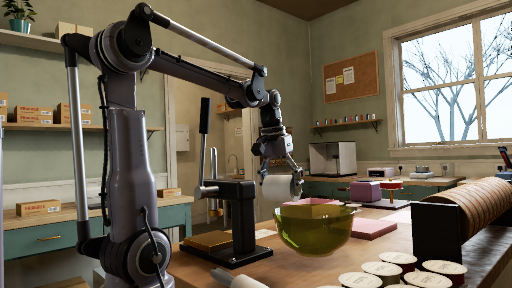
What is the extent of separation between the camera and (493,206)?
88.0 cm

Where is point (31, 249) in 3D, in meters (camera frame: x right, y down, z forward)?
(-1.241, 0.583, 1.731)

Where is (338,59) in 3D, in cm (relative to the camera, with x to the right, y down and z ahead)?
(111.3, -114.0, 422.4)

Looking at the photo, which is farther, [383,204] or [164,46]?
[164,46]

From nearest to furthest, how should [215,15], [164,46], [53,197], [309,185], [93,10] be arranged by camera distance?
[53,197], [93,10], [164,46], [215,15], [309,185]

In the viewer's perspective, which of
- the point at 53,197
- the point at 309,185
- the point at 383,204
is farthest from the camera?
the point at 309,185

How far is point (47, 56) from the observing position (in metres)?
2.357

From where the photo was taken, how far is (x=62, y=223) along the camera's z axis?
6.028 feet

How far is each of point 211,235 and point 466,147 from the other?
10.065 ft

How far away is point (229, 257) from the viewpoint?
87.3cm

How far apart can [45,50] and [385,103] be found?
3.438m

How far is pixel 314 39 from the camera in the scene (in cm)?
451.3

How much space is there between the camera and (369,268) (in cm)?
65.3

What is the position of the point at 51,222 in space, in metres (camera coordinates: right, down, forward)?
(-1.169, 0.449, 1.791)

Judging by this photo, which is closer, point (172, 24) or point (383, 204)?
point (172, 24)

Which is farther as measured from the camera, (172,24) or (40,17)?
(40,17)

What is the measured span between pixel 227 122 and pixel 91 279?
12.885 ft

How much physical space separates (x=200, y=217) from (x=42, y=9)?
4.061 m

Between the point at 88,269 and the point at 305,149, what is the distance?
2932mm

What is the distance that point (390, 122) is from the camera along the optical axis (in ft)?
12.072

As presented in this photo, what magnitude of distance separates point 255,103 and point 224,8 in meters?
3.205

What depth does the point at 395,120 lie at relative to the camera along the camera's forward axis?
3645 mm

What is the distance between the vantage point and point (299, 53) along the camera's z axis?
14.492 ft
